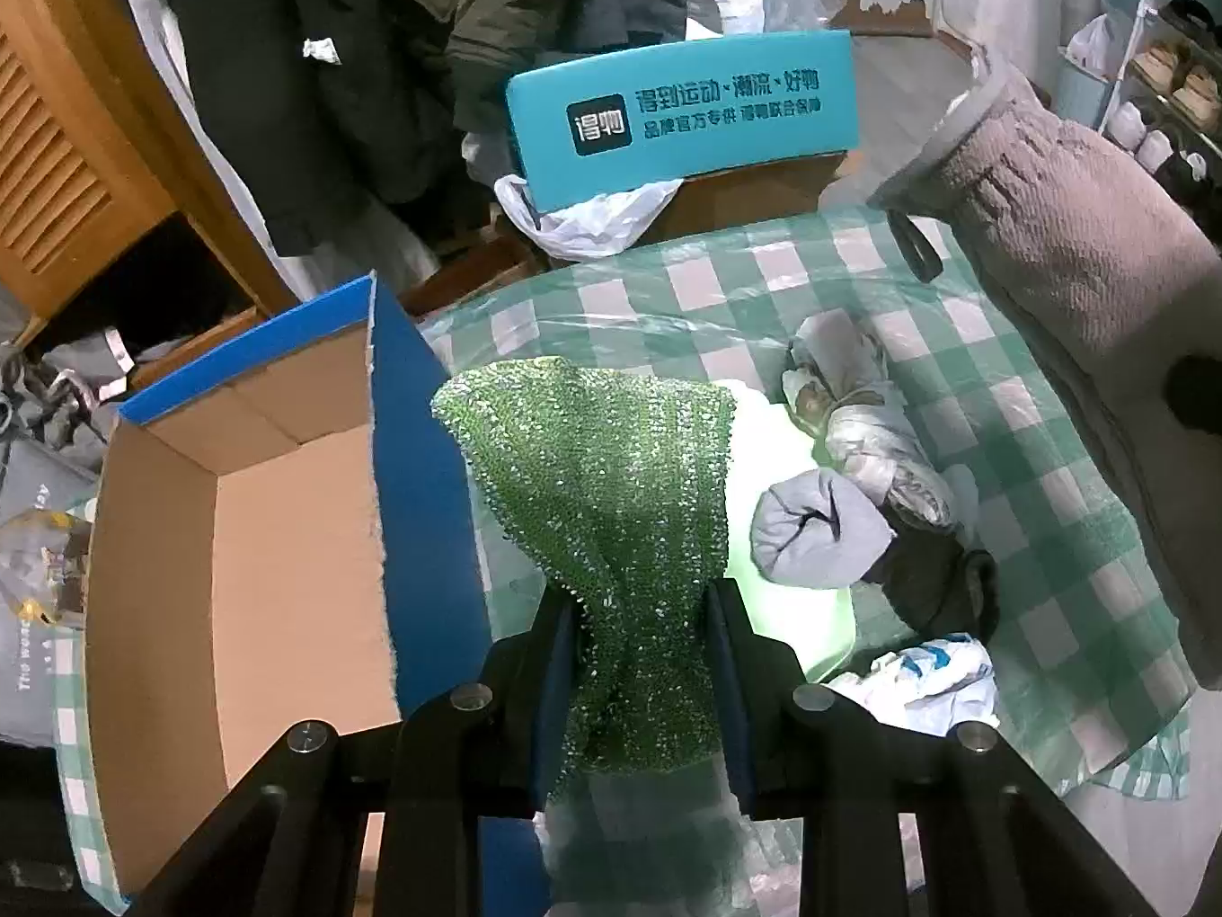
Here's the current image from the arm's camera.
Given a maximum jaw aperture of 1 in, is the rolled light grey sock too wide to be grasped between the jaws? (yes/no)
Yes.
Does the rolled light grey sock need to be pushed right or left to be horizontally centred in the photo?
Left.
